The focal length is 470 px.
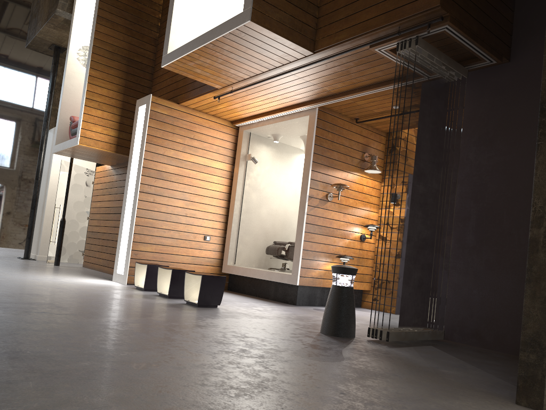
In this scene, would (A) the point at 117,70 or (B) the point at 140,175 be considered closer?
(B) the point at 140,175

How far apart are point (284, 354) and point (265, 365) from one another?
0.45 meters

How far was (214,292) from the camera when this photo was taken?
5706mm

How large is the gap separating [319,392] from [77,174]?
10055mm

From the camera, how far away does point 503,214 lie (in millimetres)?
4933

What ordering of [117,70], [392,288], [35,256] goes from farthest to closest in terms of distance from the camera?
[35,256] → [117,70] → [392,288]

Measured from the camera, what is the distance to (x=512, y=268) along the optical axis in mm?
4796

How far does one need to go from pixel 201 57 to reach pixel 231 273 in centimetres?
379

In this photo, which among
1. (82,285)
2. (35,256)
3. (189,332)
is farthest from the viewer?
(35,256)

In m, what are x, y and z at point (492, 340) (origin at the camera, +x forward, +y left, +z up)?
(4.86, -2.26, -1.15)

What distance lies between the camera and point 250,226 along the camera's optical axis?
8740 mm

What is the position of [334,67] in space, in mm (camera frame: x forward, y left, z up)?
(5747, -743, 1958)

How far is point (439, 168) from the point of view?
4916mm

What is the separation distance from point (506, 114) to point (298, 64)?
2.44 meters

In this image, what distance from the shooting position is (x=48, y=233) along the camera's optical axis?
1114 centimetres

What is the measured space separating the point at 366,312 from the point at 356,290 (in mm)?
648

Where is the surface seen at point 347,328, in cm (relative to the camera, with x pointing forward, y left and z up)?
(456, -72, -96)

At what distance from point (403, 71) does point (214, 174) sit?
4436 mm

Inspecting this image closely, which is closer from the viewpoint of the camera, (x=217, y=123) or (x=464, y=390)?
(x=464, y=390)

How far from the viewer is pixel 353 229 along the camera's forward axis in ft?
25.4

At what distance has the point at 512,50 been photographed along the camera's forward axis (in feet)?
16.7

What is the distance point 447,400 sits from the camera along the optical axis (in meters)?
2.65
